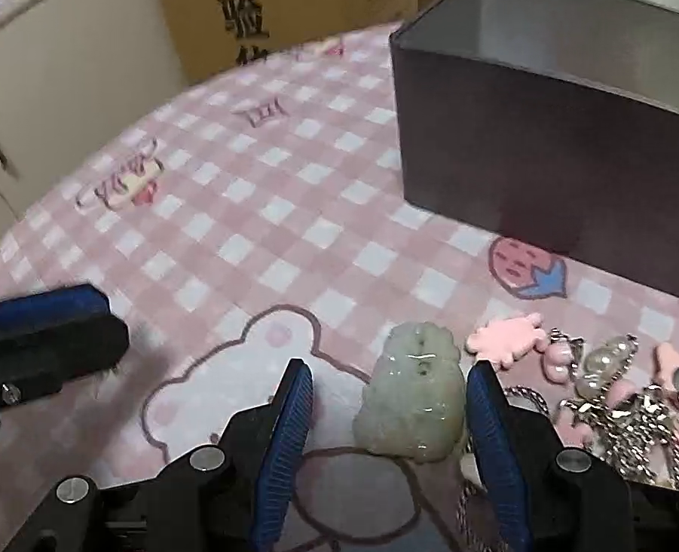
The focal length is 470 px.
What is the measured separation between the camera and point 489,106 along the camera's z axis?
0.121 m

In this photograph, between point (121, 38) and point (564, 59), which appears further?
point (121, 38)

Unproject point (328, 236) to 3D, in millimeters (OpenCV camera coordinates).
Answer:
(-4, -14, 171)

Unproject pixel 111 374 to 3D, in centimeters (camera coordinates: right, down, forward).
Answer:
(-8.1, 3.5, 14.9)

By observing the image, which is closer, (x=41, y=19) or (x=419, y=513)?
(x=419, y=513)

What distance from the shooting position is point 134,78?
2.794 ft

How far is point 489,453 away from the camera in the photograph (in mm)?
90

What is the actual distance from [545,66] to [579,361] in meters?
0.140

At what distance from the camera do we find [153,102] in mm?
923

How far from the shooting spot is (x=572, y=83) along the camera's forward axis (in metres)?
0.100

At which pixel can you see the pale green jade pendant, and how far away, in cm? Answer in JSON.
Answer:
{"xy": [412, 407], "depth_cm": 11.9}

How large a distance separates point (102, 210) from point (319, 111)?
118mm

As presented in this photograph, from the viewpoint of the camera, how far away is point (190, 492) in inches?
2.74

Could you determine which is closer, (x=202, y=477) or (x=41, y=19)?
(x=202, y=477)

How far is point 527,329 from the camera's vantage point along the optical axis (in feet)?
0.420

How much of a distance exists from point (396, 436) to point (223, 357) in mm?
62

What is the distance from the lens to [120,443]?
132 mm

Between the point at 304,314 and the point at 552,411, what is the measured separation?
0.272ft
